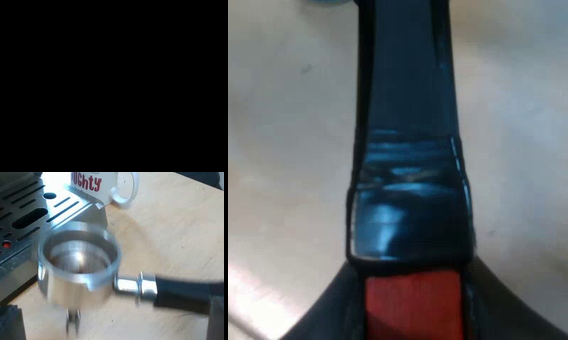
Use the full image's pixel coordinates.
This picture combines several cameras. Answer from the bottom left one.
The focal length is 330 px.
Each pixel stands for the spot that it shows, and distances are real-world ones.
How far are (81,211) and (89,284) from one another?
0.235 m

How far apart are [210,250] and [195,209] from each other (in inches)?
4.42

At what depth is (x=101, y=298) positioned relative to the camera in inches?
9.78

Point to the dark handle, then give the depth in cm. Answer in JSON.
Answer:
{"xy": [185, 295], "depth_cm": 25.5}

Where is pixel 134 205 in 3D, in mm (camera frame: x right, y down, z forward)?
(40, -89, 579)

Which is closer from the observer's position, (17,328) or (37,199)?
(17,328)

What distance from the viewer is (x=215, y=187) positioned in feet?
3.627

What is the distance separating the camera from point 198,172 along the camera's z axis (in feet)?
3.580

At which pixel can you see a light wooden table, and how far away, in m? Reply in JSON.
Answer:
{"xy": [185, 227], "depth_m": 0.546}

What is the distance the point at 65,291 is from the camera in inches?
9.24

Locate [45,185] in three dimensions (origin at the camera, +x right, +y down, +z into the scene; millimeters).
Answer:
(-98, -105, 486)

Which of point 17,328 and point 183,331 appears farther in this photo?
point 183,331

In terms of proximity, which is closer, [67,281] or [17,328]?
[17,328]

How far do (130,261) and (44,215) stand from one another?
13.6cm

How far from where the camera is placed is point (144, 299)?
25.5 cm

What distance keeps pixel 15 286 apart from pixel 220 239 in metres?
0.331

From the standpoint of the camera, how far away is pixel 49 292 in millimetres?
244

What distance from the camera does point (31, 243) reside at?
0.390 m

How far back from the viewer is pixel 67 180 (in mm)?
614

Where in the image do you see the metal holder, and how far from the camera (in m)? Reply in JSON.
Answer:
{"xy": [79, 262], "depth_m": 0.263}
